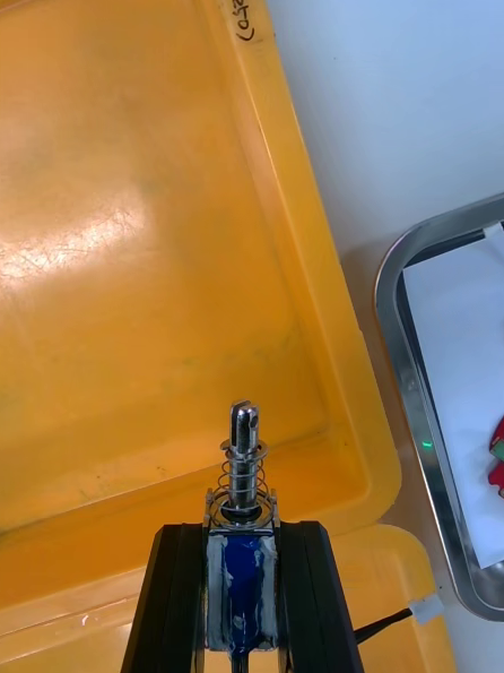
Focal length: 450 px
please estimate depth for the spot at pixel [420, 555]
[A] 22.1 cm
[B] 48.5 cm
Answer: A
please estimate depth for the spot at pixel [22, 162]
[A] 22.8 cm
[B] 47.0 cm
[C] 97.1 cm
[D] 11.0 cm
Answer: A
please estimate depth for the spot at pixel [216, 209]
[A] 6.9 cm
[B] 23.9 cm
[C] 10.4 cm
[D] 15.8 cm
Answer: B
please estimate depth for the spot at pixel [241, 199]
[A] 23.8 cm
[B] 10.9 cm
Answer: A
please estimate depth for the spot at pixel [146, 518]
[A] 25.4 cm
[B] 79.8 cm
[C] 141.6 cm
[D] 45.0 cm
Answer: A
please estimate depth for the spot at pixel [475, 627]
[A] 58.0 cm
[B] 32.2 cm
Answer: B
